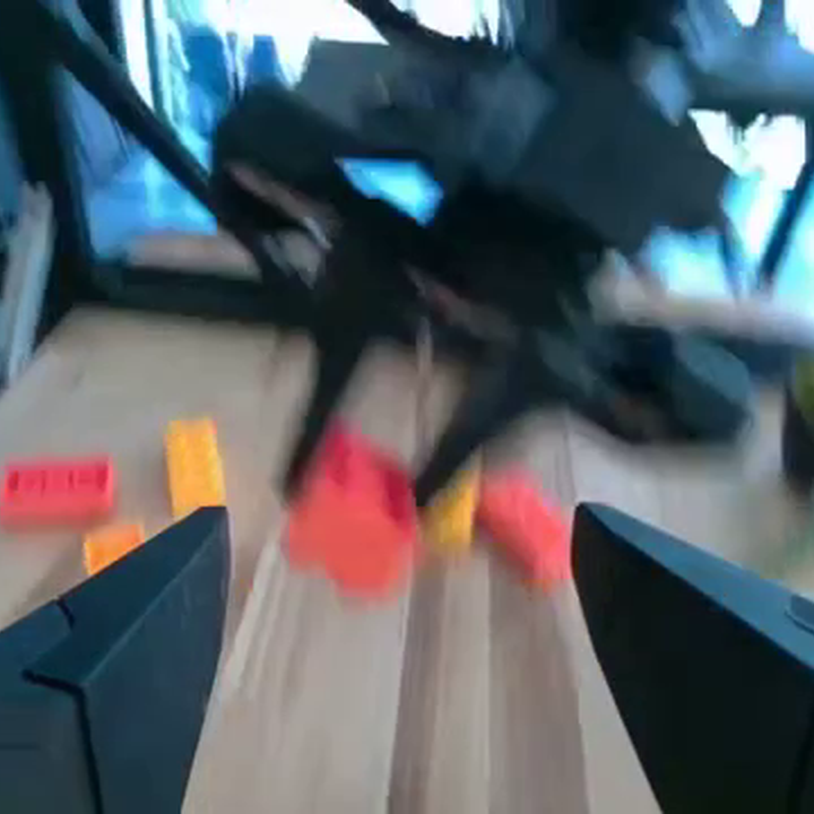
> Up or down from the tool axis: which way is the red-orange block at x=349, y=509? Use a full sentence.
To aim directly at the red-orange block at x=349, y=509, the end effector must shift, in its own frame, down.
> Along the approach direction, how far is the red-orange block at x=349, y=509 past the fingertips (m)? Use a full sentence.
Along the tool axis, the red-orange block at x=349, y=509 sits beyond the tool tip by 0.101 m.
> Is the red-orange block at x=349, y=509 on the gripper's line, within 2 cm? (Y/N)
N
